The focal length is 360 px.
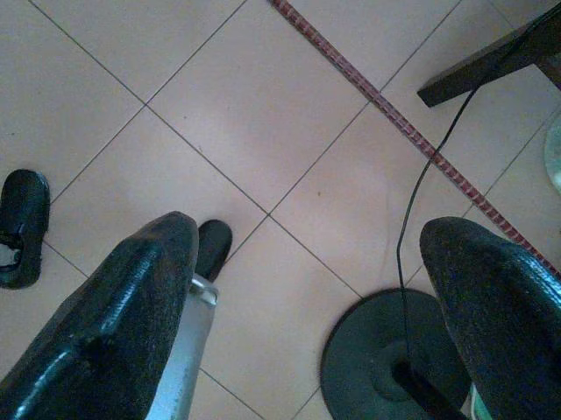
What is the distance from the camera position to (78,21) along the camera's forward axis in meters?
0.611

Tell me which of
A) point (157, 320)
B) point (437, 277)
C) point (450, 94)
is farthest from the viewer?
point (450, 94)

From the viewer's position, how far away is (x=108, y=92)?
62.0 centimetres

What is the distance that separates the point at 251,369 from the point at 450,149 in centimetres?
58.2

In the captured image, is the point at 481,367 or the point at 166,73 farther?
the point at 166,73

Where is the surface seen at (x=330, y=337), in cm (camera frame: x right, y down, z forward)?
(9.6, 25.6, 68.4)

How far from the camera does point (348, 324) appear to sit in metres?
0.680

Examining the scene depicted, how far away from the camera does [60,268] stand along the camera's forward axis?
0.613 metres

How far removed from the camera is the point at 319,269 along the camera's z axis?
676mm

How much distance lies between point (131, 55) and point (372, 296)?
2.058 ft

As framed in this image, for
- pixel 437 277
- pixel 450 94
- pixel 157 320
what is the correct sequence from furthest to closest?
1. pixel 450 94
2. pixel 437 277
3. pixel 157 320

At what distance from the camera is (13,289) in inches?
23.16

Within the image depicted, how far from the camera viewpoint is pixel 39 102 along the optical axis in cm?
60.9

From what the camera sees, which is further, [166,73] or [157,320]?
[166,73]

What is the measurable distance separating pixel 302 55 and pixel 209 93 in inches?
7.38

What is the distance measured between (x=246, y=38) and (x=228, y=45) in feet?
0.119

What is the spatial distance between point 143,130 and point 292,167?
275 mm

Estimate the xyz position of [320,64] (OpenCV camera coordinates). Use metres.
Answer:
(0.073, -0.263, 0.663)

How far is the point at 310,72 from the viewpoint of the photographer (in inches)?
25.98

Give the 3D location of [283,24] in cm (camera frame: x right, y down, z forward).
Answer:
(0.4, -33.5, 65.4)

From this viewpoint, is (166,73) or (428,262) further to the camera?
(166,73)

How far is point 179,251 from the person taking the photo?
85mm

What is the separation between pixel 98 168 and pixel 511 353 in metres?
0.670
